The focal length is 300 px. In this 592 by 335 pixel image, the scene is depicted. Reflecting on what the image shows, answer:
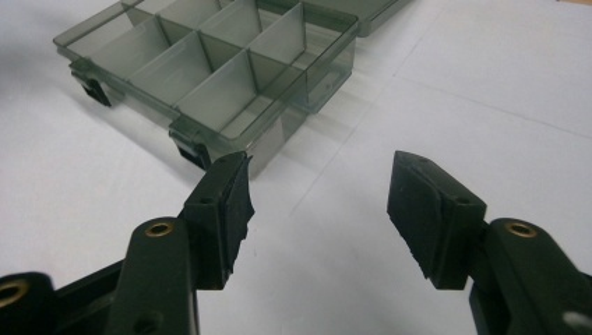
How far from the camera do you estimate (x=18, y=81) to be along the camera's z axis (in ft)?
0.891

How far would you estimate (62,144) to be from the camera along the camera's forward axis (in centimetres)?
22.2

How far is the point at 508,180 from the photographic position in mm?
171

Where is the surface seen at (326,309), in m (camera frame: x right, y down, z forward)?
(0.015, 0.067, 0.143)

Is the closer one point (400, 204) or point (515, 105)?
point (400, 204)

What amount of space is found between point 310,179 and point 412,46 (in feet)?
0.488

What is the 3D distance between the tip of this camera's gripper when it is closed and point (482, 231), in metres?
0.054

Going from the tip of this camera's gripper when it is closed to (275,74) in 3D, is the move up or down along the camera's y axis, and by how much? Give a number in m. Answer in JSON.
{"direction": "up", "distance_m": 0.069}

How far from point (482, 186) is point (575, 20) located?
19.1 cm

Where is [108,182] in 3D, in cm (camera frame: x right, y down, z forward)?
(-12.3, 0.9, 19.8)

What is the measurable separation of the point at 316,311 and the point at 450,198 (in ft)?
0.315

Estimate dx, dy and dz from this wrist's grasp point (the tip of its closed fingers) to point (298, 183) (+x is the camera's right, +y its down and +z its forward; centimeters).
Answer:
(-0.7, 0.1, 7.1)

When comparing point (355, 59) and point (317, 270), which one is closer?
point (317, 270)

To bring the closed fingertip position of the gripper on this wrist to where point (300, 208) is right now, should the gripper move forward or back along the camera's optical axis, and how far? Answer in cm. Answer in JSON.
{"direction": "forward", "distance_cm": 6.1}

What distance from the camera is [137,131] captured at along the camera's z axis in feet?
0.724

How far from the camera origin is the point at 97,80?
0.217m

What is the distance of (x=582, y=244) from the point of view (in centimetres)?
14.8

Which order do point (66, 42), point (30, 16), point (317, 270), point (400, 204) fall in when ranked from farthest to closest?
point (30, 16) → point (66, 42) → point (317, 270) → point (400, 204)

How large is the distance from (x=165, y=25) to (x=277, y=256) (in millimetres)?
198

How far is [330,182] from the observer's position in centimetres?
18.2

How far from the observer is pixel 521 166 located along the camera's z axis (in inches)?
6.89

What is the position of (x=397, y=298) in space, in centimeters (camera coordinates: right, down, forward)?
(4.9, 6.1, 14.3)

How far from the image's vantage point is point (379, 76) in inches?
9.00

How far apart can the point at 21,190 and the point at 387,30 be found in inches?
11.86

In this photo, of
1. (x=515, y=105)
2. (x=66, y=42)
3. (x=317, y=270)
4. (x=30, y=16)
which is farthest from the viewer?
(x=30, y=16)

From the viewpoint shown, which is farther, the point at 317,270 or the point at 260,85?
the point at 260,85

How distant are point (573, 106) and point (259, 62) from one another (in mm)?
206
